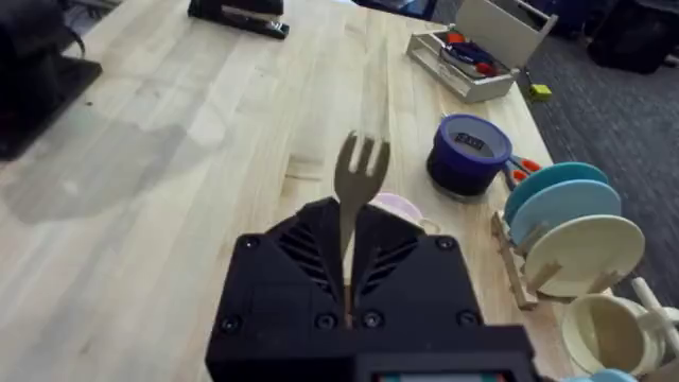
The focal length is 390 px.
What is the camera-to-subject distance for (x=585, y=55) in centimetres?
281.8

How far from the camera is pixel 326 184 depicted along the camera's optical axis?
49.0cm

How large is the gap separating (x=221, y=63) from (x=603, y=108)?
2.436 meters

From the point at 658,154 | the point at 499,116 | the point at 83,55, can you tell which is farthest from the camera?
the point at 658,154

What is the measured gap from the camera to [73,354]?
0.306m

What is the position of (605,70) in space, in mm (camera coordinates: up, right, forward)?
(803, 1820, 2703)

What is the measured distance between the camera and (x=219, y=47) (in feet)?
2.170

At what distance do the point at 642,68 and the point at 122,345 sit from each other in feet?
11.219

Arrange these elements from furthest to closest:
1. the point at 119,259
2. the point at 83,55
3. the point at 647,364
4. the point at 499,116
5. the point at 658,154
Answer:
the point at 658,154, the point at 499,116, the point at 83,55, the point at 119,259, the point at 647,364

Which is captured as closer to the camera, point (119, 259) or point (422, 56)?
point (119, 259)

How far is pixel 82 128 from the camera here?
0.475 meters

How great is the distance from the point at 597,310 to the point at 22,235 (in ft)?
1.640

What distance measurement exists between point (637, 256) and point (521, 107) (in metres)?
0.396

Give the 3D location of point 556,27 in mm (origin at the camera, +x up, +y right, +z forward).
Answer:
(1168, 1561, 2852)

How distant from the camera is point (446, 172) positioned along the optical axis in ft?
1.657

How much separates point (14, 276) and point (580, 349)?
0.470 meters

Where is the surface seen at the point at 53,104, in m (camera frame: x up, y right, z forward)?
(0.099, -0.355, 0.473)

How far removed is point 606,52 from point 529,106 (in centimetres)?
101.3

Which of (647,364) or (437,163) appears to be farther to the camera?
(437,163)

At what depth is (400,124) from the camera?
0.609 m

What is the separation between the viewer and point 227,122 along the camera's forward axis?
53.5cm

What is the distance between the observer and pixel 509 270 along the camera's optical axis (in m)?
0.447

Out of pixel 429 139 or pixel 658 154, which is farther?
pixel 658 154
